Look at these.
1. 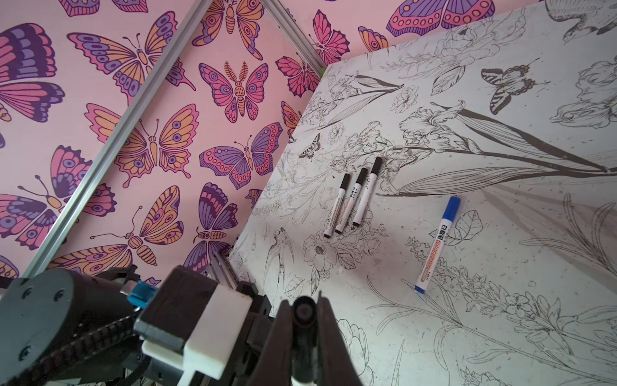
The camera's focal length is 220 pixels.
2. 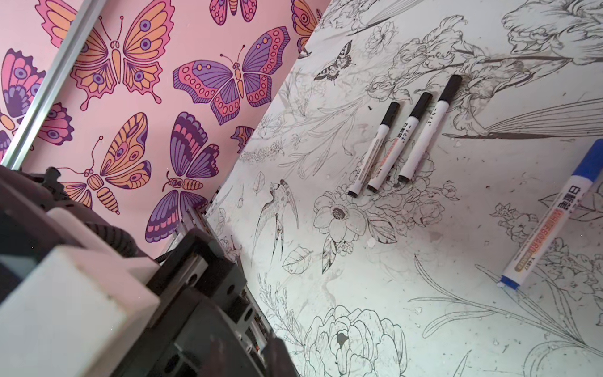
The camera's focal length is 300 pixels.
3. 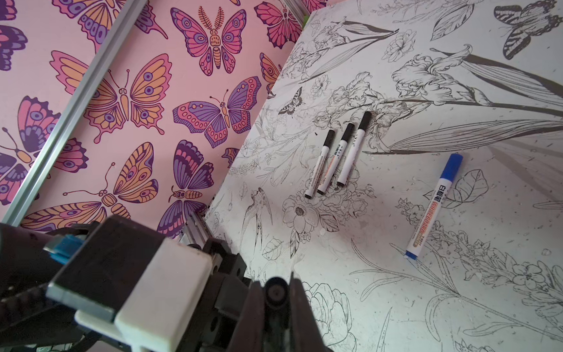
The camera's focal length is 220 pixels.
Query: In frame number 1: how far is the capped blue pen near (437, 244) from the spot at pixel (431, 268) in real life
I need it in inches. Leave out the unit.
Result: 1.3
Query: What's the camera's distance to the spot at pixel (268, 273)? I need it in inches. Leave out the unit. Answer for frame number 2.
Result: 19.3
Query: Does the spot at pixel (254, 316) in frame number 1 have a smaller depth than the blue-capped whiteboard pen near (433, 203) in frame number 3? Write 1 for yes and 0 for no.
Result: 1
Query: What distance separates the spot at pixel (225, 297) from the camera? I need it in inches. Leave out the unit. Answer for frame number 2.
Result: 6.0
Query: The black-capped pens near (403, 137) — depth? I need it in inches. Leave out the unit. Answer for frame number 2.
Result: 16.5
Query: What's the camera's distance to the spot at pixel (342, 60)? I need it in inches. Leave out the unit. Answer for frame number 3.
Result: 20.1
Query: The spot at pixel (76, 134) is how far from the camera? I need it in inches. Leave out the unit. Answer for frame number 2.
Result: 21.4
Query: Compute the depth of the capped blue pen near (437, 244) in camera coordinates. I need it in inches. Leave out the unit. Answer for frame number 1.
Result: 11.8
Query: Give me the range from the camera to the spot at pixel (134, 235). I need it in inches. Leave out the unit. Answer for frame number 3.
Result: 3.4
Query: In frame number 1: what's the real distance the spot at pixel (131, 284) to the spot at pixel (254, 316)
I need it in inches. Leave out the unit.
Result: 3.5
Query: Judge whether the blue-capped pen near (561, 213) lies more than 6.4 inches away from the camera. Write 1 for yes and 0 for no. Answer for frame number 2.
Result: 1
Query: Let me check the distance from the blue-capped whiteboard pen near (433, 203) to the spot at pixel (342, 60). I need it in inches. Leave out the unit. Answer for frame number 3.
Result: 14.4
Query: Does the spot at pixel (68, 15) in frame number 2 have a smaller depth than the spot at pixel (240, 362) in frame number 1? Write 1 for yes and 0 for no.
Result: 0
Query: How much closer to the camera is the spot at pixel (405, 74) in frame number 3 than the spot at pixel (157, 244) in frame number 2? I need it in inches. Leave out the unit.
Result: 13.7
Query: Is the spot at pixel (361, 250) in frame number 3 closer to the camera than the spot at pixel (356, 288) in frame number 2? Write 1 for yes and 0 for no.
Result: 1
